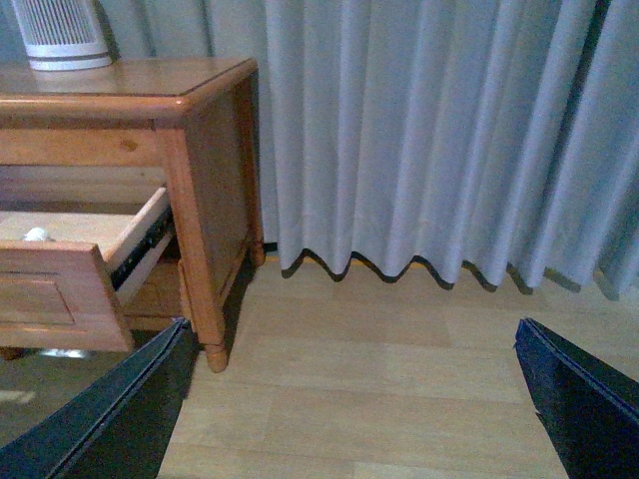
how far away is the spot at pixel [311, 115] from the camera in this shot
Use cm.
Roughly 83.4 cm.

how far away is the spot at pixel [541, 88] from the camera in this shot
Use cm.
Roughly 72.0 cm.

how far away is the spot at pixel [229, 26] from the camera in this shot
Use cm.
Roughly 75.3 cm.

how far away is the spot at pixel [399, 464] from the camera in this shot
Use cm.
Roughly 61.6 cm.

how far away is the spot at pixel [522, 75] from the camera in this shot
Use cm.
Roughly 77.5 cm.

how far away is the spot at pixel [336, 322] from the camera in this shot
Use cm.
Roughly 88.6 cm.

